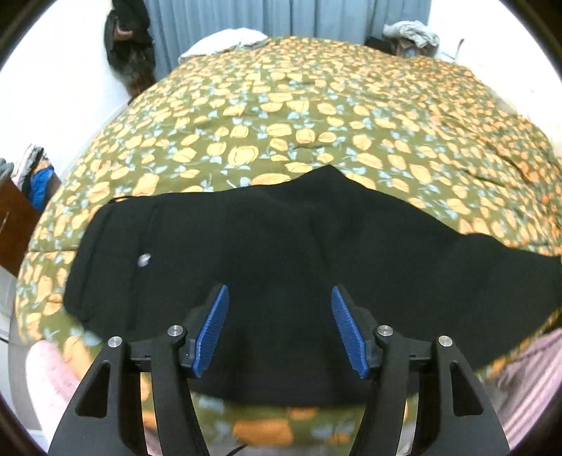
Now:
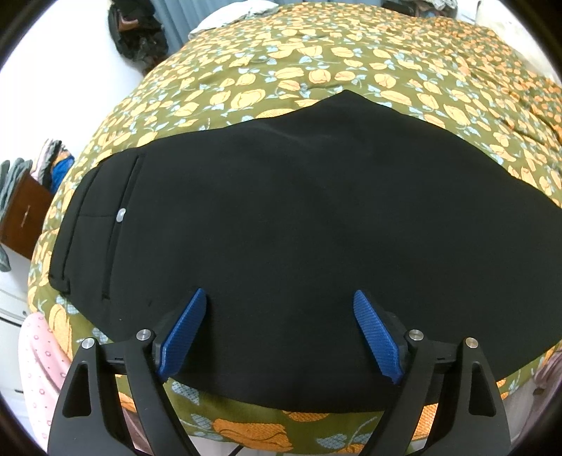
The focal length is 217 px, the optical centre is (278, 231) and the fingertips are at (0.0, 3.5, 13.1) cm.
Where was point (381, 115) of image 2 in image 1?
[354, 191]
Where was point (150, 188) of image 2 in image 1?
[170, 243]
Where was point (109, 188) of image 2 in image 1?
[126, 232]
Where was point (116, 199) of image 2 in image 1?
[135, 243]
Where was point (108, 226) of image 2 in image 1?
[129, 267]
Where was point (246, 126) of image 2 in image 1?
[248, 191]
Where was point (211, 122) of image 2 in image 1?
[212, 178]
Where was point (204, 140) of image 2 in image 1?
[214, 202]
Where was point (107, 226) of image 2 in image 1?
[128, 267]
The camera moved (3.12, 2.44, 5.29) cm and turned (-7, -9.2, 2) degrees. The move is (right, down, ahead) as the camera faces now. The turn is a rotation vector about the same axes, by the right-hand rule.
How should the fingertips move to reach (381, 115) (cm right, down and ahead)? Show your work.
Match in image 1: (354, 191)
Lens distortion: too large to triangulate
Estimated depth ≈ 14.7 cm
Right of the camera ≈ 8.6 cm
Down from the camera ≈ -9.7 cm
Offset = (right, down, depth) − fingertips = (8.6, -9.7, 14.7) − (0.0, 3.5, 13.1) = (8.6, -13.2, 1.6) cm
If I closed now, would that point be between the fingertips? no
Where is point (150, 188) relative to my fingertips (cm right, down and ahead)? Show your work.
Match in image 1: (170, 243)
Lens distortion: too large to triangulate
Estimated depth ≈ 14.1 cm
Right of the camera ≈ -9.7 cm
Down from the camera ≈ -3.3 cm
Offset = (right, down, depth) − fingertips = (-9.7, -3.3, 14.1) − (0.0, 3.5, 13.1) = (-9.7, -6.8, 1.0) cm
If I closed now, would that point be between the fingertips? no
